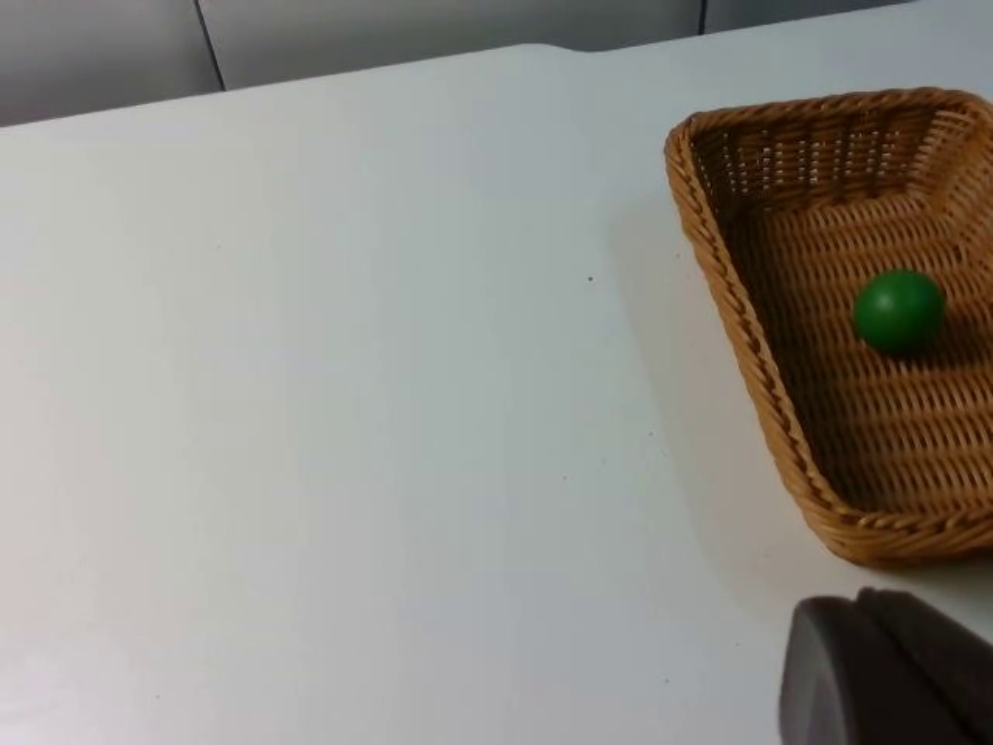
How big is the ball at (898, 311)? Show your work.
True size ~ 4.3 cm
Endpoints: (898, 270), (898, 354)
Size in pixels = 354 - 270 = 84 px
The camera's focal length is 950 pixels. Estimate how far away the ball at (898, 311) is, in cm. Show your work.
Distance = focal length * true size / size in pixels = 950 * 4.3 / 84 = 48.6 cm
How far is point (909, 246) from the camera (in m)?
0.57
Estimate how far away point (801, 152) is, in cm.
57.6
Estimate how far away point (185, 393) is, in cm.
53.0
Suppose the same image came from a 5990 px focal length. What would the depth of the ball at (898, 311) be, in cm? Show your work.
Distance = focal length * true size / size in pixels = 5990 * 4.3 / 84 = 306.6 cm
